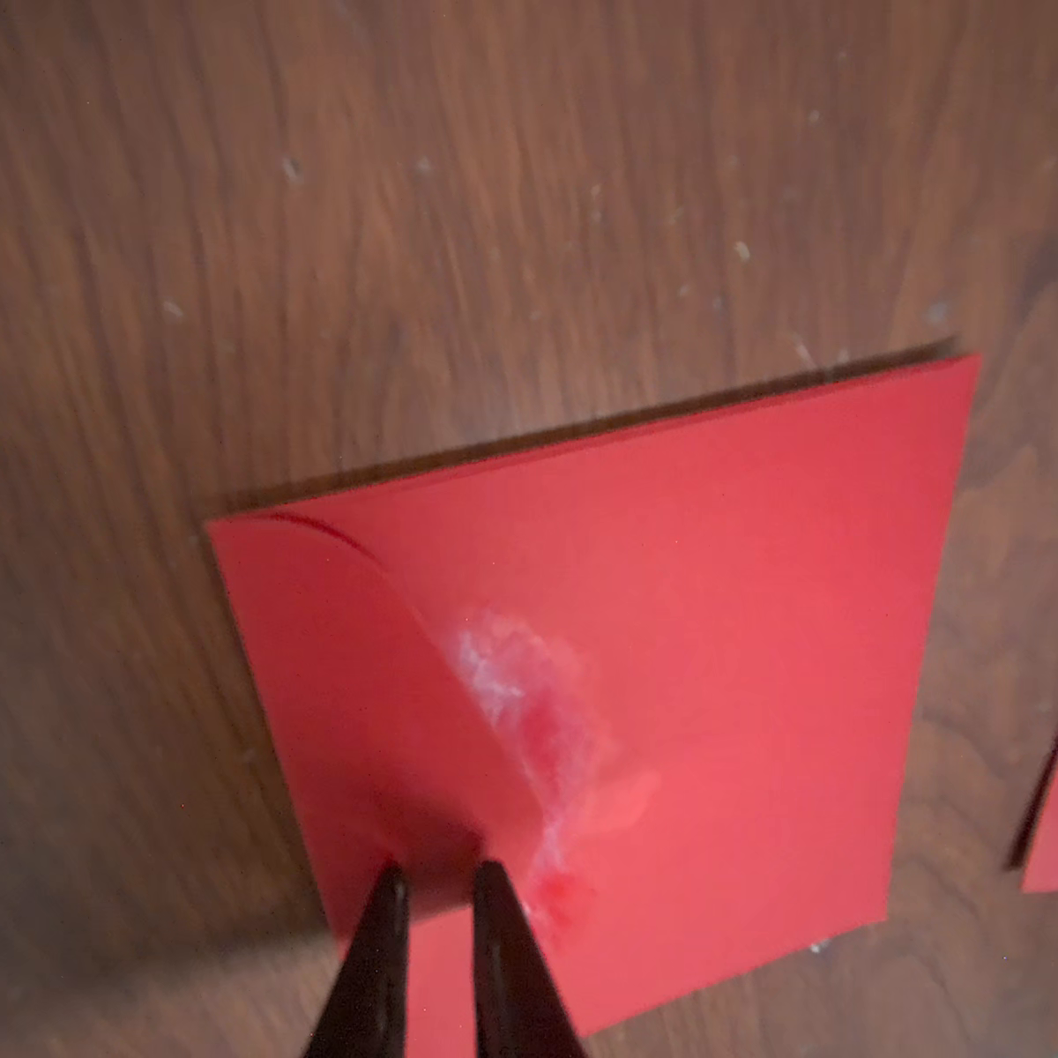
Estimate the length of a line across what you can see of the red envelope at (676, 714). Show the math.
Actual span ~ 10.9 cm
Edge pixels: (291, 801), (921, 659)
Span in pixels = sqrt((921 - 291)**2 + (801 - 659)**2) = 646 px
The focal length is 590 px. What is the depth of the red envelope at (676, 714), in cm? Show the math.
Depth = focal length * actual span / span in pixels = 590 * 10.9 / 646 = 10.0 cm
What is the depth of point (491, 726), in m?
0.088
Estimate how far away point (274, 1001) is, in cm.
9.8
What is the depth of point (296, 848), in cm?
9.0
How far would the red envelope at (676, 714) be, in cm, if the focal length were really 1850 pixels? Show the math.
Depth = focal length * actual span / span in pixels = 1850 * 10.9 / 646 = 31.2 cm
